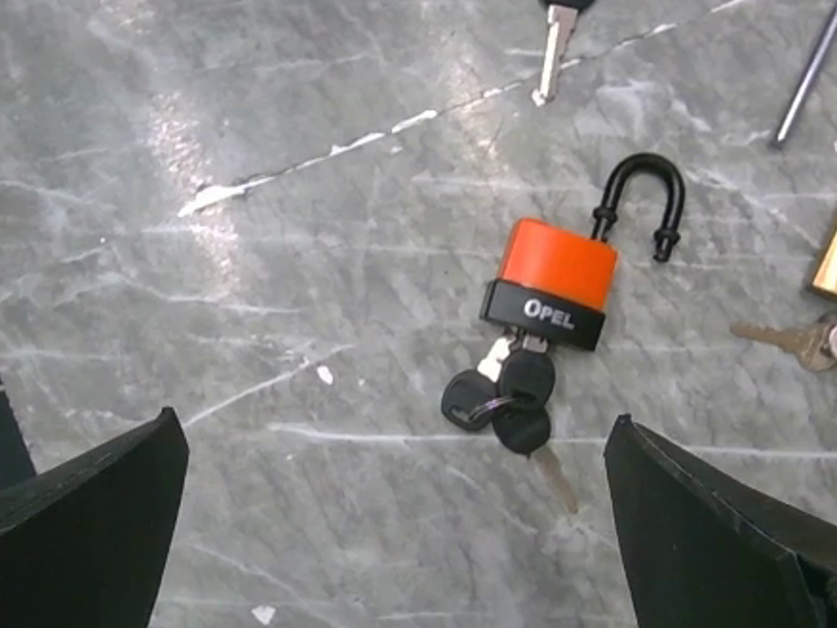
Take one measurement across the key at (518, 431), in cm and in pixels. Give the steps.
Actual span ≈ 2.2 cm
Opposite edges: (495, 431), (550, 431)
Span in the image = 550 - 495 = 55 px
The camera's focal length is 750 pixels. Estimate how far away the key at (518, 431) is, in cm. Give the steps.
Distance from the camera = focal length · actual span / span in the image = 750 · 2.2 / 55 = 30.0 cm
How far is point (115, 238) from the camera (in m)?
0.314
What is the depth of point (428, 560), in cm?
31.4
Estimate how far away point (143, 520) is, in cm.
12.9
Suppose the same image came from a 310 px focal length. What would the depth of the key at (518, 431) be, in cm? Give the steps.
Distance from the camera = focal length · actual span / span in the image = 310 · 2.2 / 55 = 12.4 cm
